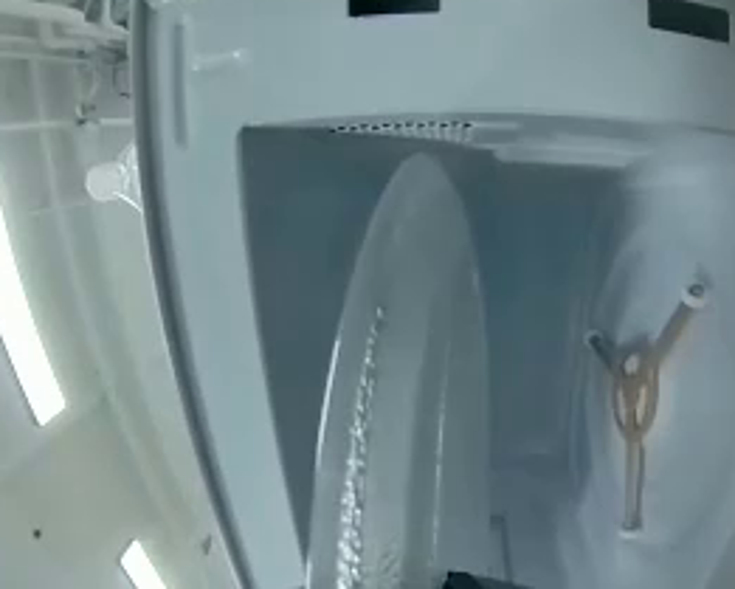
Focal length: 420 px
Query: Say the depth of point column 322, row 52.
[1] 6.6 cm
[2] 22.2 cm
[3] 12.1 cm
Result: 3
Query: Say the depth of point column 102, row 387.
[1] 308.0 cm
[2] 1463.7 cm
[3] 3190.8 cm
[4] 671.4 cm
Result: 1
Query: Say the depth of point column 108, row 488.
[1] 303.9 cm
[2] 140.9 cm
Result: 1
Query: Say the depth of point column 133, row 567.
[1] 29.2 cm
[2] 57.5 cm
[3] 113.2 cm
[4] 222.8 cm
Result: 4
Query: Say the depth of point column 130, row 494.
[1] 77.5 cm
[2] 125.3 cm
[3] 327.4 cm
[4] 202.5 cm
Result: 3
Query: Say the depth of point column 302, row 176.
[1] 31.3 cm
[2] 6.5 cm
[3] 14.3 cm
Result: 3
